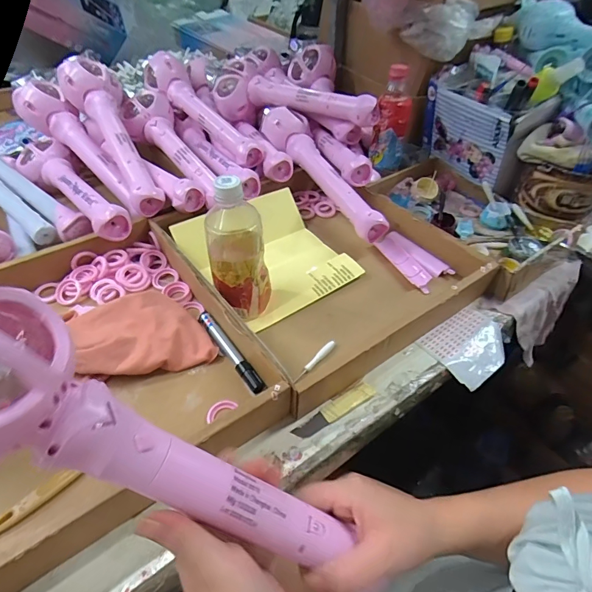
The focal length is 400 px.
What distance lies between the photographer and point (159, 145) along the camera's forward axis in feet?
2.315

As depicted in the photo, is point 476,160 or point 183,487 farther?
point 476,160

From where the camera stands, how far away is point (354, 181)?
0.661 meters

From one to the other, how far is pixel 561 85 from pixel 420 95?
222mm

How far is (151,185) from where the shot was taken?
1.946ft

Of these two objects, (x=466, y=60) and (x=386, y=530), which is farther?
(x=466, y=60)

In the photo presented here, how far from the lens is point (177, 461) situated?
24.5cm

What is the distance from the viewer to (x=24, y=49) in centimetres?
102.8

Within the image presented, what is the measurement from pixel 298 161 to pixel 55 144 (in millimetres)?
426

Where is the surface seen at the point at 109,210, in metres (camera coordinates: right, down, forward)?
(-0.255, -0.117, 0.547)

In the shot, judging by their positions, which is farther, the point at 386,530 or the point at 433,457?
the point at 433,457

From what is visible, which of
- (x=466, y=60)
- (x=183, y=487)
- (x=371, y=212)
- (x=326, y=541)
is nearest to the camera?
(x=183, y=487)

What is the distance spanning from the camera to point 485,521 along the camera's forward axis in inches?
12.14

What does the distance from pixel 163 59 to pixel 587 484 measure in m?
0.897

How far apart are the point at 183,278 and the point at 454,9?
0.593m

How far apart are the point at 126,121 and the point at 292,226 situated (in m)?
0.360

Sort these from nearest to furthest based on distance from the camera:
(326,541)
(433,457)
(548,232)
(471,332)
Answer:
1. (326,541)
2. (471,332)
3. (548,232)
4. (433,457)

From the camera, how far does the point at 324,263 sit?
23.43 inches

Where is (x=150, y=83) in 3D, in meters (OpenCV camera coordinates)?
(-0.281, -0.411, 0.771)

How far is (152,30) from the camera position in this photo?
5.102ft

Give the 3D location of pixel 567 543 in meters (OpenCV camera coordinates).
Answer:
(0.128, 0.116, 0.188)

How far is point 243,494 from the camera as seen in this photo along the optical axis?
0.258m

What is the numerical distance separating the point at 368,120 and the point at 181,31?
89.7 centimetres
